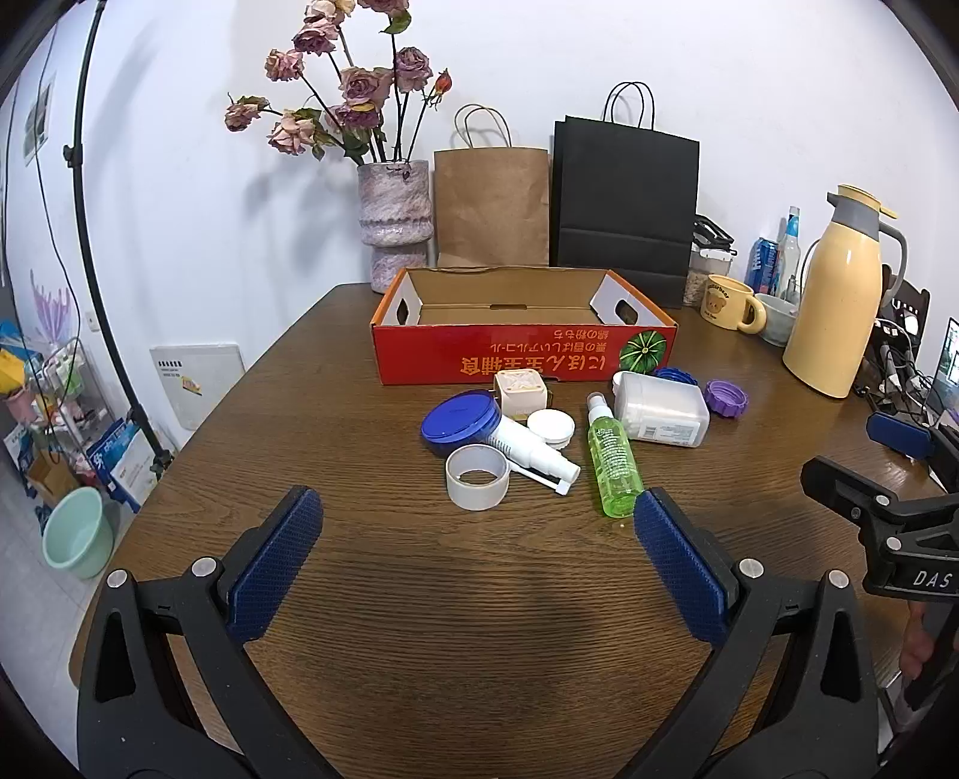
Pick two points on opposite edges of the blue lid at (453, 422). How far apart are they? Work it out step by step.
Real size ≈ 6.2 cm
Opposite edges: (425, 439), (494, 399)
Size in the image = sqrt((494 - 425)^2 + (439 - 399)^2) = 80 px
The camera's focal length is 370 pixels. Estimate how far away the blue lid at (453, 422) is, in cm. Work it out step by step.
Depth = focal length * real size / size in the image = 370 * 6.2 / 80 = 28.7 cm
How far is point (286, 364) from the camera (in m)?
0.426
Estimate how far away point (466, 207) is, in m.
0.597
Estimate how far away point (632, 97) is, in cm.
50.3
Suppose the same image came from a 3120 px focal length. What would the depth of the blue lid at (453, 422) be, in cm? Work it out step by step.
Depth = focal length * real size / size in the image = 3120 * 6.2 / 80 = 241.8 cm
